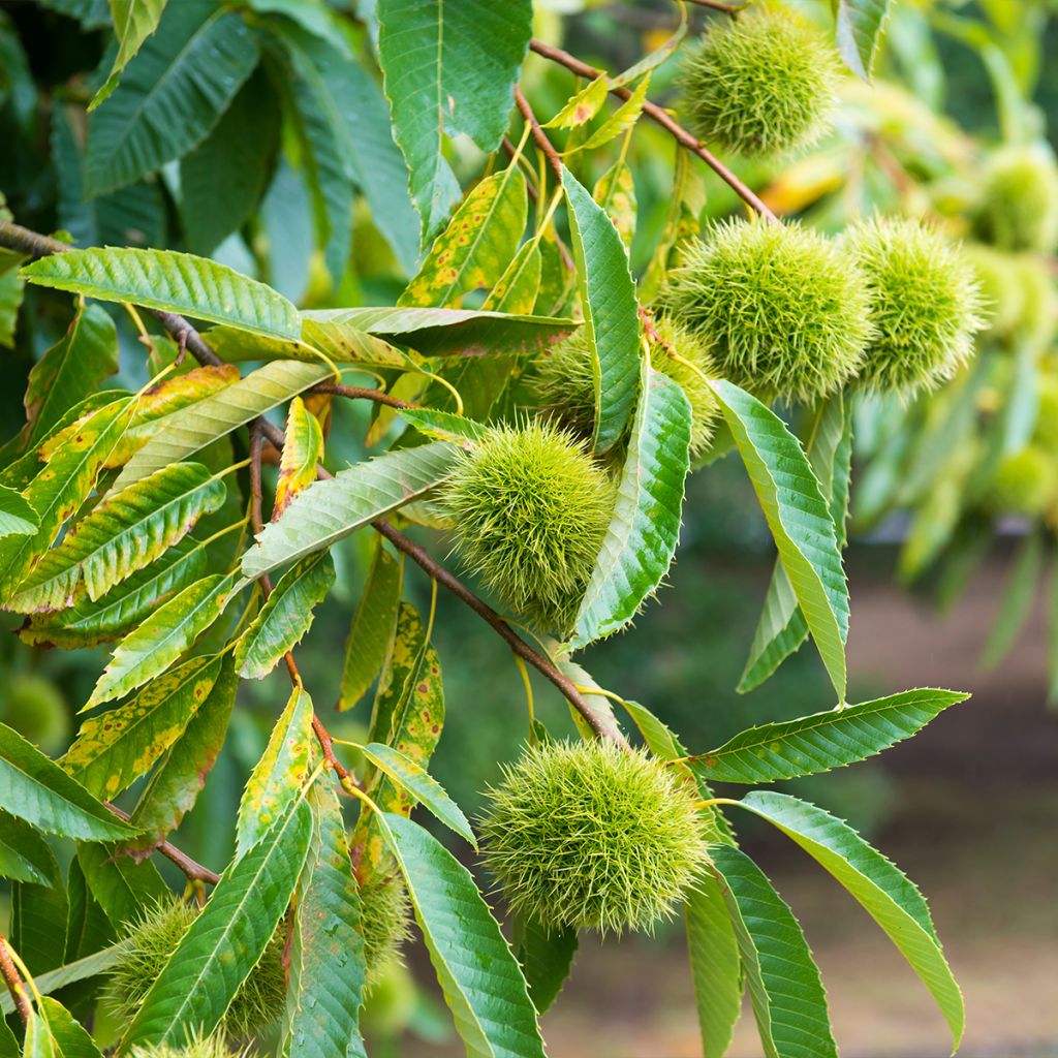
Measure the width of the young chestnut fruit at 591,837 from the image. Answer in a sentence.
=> I'd put it at 7.2 cm.
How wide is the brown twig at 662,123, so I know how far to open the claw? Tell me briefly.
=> Just about 0.5 cm.
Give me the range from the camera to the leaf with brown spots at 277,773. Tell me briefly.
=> Roughly 57.9 cm.
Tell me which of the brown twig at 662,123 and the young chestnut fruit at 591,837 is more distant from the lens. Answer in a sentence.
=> The brown twig is further away.
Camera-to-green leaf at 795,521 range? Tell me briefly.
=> Depth: 60.6 cm.
